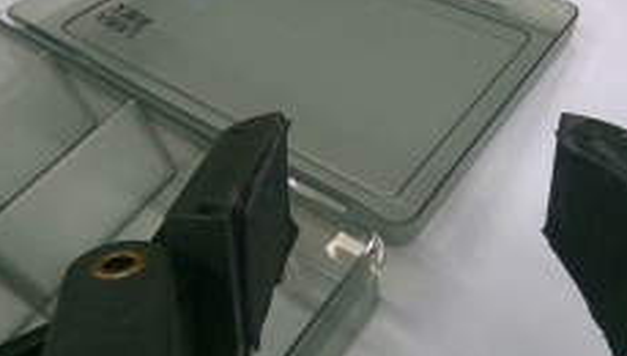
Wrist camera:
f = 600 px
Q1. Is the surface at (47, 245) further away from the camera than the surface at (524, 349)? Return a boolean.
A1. true

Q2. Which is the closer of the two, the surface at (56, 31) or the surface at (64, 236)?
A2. surface at (64, 236)

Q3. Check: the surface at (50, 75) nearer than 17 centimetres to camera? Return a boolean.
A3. false

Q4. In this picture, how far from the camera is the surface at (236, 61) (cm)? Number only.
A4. 26.2

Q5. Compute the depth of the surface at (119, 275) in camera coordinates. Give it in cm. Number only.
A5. 7.2

